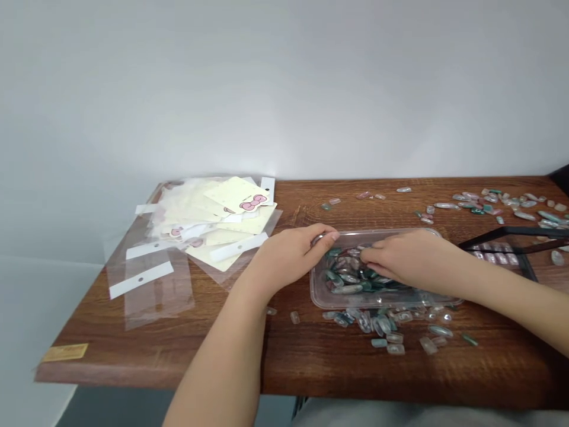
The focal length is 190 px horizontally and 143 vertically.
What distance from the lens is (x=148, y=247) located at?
364 millimetres

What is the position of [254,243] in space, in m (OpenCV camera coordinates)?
(-0.043, 0.062, 0.313)

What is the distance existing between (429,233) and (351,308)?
0.16m

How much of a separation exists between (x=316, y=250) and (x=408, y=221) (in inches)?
7.08

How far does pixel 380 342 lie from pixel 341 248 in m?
0.15

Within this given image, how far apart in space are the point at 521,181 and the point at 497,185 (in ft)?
0.16

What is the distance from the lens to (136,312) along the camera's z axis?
311mm

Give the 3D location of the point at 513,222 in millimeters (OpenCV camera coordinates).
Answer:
(362, 20, 232)

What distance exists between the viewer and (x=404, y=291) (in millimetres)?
216

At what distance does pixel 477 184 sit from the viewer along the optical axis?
0.28 meters

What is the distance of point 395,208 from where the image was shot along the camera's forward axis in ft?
0.97

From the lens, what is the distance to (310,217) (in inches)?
12.90

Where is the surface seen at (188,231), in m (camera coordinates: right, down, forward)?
(-0.145, 0.038, 0.335)

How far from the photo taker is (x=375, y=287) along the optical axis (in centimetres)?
22.6

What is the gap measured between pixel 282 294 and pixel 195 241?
0.19m

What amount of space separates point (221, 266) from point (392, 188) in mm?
338

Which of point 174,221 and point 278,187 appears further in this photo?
point 278,187

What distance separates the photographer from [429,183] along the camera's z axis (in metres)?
0.30

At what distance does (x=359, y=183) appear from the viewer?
0.34 meters

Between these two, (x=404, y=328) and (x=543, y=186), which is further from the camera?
(x=543, y=186)

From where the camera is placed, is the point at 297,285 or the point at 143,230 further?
the point at 143,230
